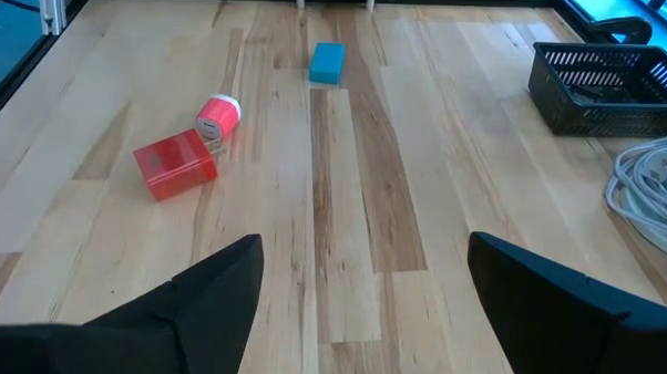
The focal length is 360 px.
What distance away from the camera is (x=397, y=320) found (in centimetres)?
25.3

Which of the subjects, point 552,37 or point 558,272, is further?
point 552,37

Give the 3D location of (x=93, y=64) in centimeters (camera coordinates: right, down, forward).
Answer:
(-28.3, -14.4, 42.2)

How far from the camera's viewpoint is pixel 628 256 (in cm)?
29.3

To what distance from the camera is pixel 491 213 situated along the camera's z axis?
0.315 m

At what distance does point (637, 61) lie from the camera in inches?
16.30

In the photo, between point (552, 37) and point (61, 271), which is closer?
point (61, 271)

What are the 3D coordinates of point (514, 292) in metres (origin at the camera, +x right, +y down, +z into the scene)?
(0.042, 0.025, 0.083)

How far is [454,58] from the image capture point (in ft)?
1.541

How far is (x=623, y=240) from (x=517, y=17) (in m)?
0.403

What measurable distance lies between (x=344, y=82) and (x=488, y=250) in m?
0.360

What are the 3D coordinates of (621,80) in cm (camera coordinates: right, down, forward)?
(35.3, -13.1, 43.0)

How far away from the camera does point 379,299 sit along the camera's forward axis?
262mm

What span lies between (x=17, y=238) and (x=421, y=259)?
31.6cm

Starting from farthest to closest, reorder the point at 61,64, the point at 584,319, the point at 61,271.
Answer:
the point at 61,64, the point at 61,271, the point at 584,319

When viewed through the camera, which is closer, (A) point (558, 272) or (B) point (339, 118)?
(A) point (558, 272)

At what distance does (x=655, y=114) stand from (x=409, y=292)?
311 millimetres

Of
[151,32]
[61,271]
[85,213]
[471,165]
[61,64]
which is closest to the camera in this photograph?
[61,271]

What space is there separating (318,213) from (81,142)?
0.242 meters

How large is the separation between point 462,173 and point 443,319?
0.146m

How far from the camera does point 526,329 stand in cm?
7.9

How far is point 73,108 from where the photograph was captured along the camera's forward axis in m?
0.374

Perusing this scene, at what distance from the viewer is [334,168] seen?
340 mm
